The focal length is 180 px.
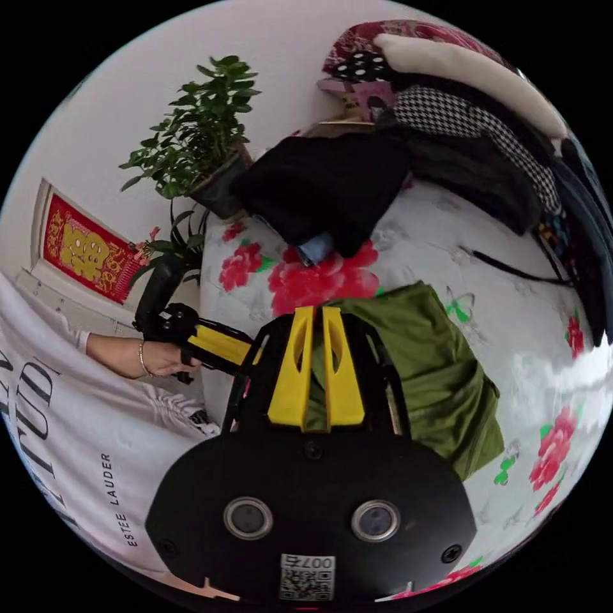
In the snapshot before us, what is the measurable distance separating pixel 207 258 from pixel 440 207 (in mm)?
635

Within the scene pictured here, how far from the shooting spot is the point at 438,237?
232 mm

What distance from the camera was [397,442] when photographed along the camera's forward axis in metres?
0.044

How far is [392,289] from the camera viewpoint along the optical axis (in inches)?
9.32

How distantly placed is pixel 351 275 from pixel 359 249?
0.052 m

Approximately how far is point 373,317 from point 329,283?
95 millimetres

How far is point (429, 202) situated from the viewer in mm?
260

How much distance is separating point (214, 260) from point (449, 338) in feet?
1.917

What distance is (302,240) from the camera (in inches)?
10.36

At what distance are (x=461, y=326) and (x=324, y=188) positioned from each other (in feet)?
0.828

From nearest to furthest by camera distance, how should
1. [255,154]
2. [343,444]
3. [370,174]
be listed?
[343,444] < [370,174] < [255,154]

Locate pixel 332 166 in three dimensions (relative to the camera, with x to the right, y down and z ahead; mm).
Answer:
(38, -206, 204)

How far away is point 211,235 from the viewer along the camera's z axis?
0.581 m

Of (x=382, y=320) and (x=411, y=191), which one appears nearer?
(x=382, y=320)

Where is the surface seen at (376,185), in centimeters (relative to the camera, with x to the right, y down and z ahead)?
(10.3, -18.5, 21.3)

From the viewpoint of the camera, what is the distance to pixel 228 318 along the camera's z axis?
358 millimetres

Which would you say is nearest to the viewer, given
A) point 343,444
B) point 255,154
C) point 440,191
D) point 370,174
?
point 343,444

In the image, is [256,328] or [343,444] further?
[256,328]

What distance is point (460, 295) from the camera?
0.626ft

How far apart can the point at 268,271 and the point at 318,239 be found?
13.7cm

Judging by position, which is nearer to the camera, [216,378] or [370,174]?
[370,174]

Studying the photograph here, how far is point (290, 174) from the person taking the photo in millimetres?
215

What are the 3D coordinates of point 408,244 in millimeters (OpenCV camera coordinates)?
(165, -109, 251)
